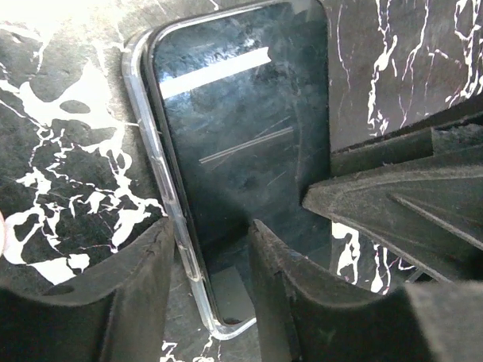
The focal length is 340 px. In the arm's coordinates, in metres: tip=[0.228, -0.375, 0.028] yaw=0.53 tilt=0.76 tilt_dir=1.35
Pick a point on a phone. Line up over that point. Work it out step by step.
Phone: at (241, 126)
Where the gripper would land: (209, 225)
Offset right in the image: about 0.011 m
Offset up in the image: about 0.043 m
Image right, in the arm's axes = (cos(yaw), sin(yaw)) = (cos(0.53), sin(0.53)) = (0.863, 0.506)
Image up, in the arm's axes = (-sin(yaw), cos(yaw)) = (-0.506, 0.863)
Move = offset right * image right + offset up * image up = 0.011 * (0.863, 0.506) + 0.043 * (-0.506, 0.863) = (-0.012, 0.043) m
Target = tip + move = (0.228, -0.375) + (-0.012, 0.043) = (0.216, -0.332) m
Distance to move = sqrt((-0.012)^2 + 0.043^2) = 0.045 m
Lined up already (within 0.02 m)? 0.045 >= 0.02, so no
